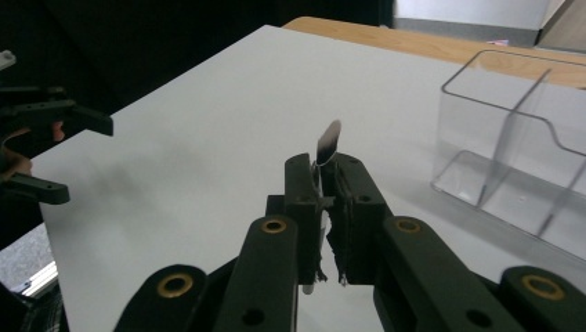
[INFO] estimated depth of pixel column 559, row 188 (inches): 7
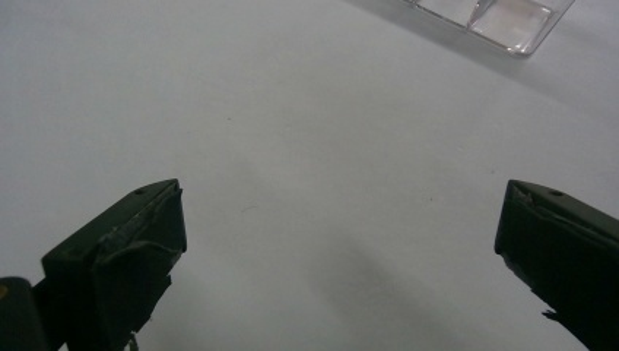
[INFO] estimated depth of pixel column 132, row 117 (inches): 7
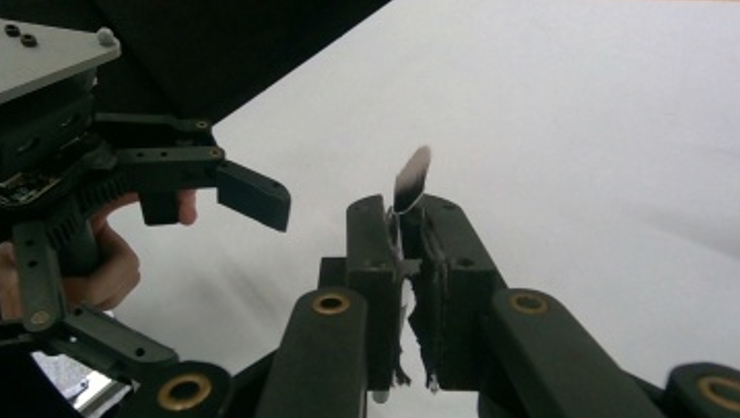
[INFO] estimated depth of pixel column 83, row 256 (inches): 9
